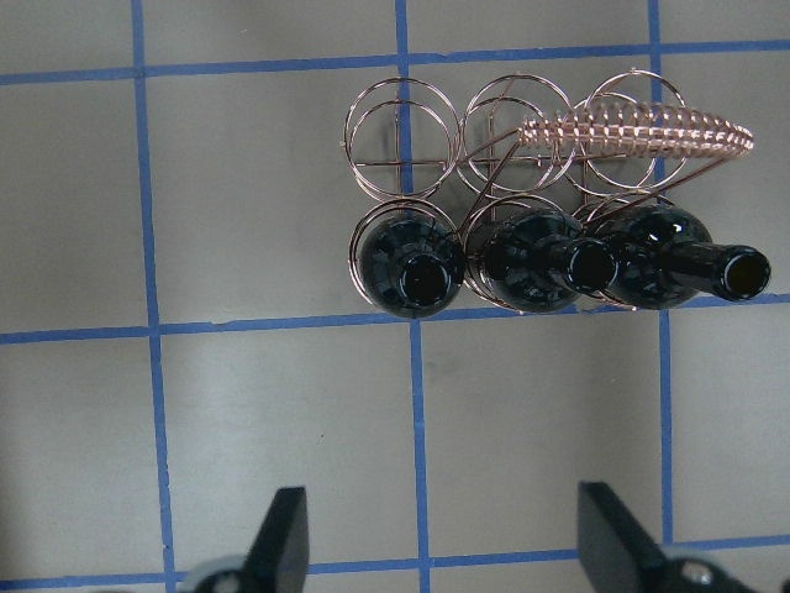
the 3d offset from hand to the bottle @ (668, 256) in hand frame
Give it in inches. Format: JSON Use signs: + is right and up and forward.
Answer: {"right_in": 6.1, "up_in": 2.6, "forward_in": 7.9}
